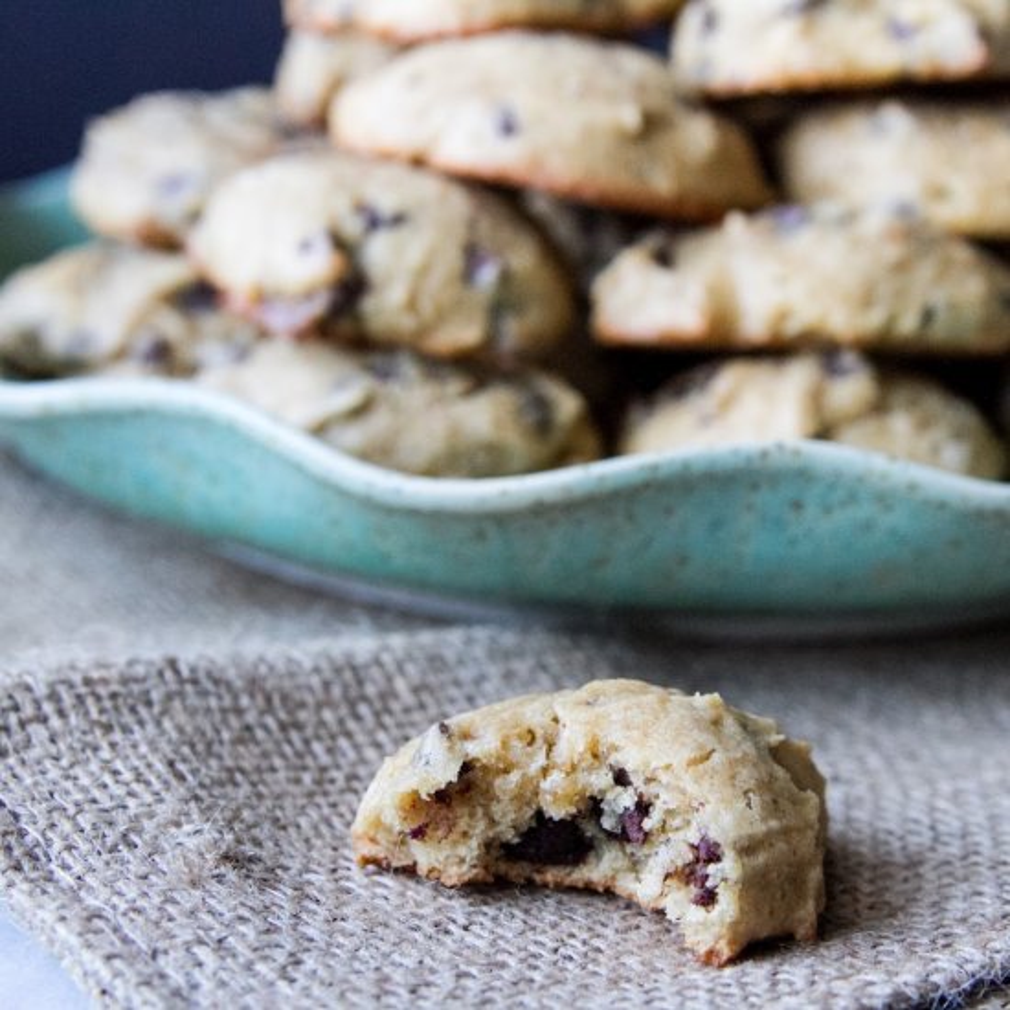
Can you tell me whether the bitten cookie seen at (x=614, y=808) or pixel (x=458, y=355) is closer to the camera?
bitten cookie seen at (x=614, y=808)

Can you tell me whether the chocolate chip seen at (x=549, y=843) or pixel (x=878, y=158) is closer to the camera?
chocolate chip seen at (x=549, y=843)

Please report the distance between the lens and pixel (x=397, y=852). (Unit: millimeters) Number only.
316

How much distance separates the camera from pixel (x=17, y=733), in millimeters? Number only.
329

